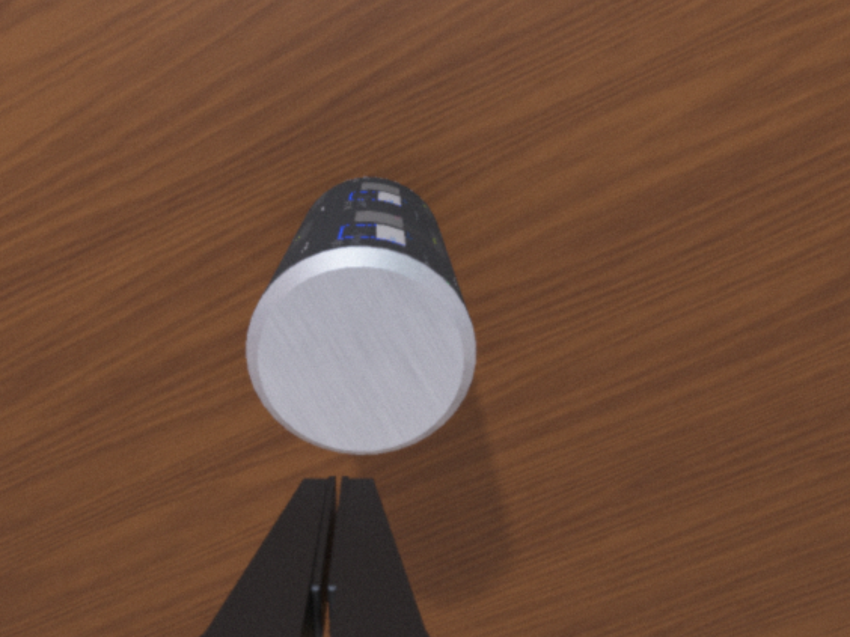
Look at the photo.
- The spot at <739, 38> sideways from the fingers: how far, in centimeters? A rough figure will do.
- I'd say 16 cm to the right.
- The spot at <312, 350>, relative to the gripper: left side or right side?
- Should be left.
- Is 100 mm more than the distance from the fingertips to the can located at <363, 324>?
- yes
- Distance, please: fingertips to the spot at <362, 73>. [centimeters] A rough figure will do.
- Something like 20 cm.
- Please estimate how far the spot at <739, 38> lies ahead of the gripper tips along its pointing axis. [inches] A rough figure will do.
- About 7 in along the axis.
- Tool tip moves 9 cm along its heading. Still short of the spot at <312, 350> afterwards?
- no
